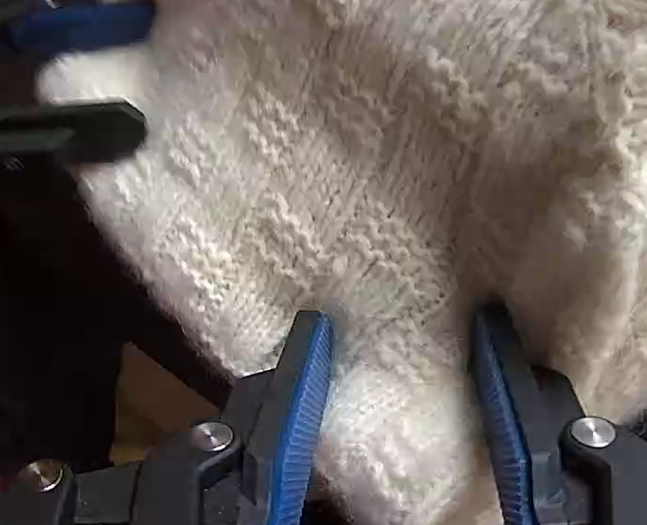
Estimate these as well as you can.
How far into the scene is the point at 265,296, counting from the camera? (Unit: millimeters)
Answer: I'd say 146 mm.
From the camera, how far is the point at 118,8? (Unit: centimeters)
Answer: Its depth is about 18.4 cm.
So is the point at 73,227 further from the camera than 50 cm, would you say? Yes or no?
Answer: No
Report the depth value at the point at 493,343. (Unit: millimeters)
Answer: About 105 mm from the camera.
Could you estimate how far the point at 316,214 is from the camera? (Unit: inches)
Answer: It's roughly 5.5 in from the lens.
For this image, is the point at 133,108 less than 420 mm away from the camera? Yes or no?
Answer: Yes
